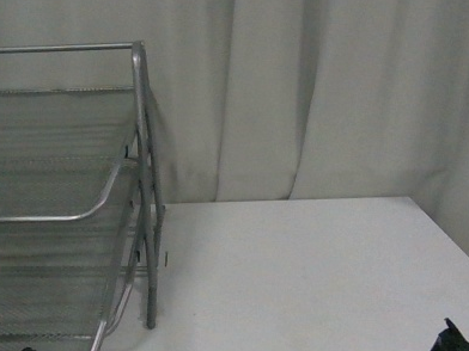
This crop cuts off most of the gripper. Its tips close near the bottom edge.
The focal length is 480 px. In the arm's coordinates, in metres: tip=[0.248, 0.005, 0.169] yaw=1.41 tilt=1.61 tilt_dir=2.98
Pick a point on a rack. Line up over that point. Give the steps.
Rack: at (145, 131)
Going straight down, the gripper lands: below the image
Offset right in the image ≈ -0.041 m
Offset up in the image ≈ 0.392 m
Image right, in the arm's axes = (cos(yaw), sin(yaw)) = (cos(1.41), sin(1.41)) = (0.160, 0.987)
Image up, in the arm's axes = (-sin(yaw), cos(yaw)) = (-0.987, 0.160)
Move = offset right × image right + offset up × image up = -0.041 × (0.160, 0.987) + 0.392 × (-0.987, 0.160) = (-0.393, 0.022) m
Target = tip + move = (0.248, 0.005) + (-0.393, 0.022) = (-0.145, 0.027) m
Distance to move = √((-0.393)² + 0.022²) = 0.394 m
Lined up already (within 0.02 m)? 0.394 ≥ 0.02, so no
